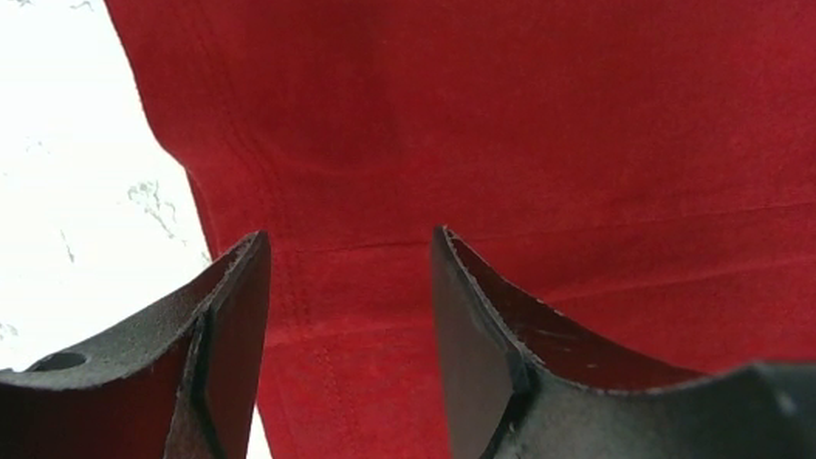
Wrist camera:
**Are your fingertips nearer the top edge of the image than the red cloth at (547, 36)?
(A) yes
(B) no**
B

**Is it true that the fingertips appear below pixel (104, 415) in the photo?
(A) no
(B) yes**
A

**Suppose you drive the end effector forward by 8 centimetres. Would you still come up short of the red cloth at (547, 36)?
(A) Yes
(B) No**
B

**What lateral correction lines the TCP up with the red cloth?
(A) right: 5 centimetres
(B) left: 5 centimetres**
A

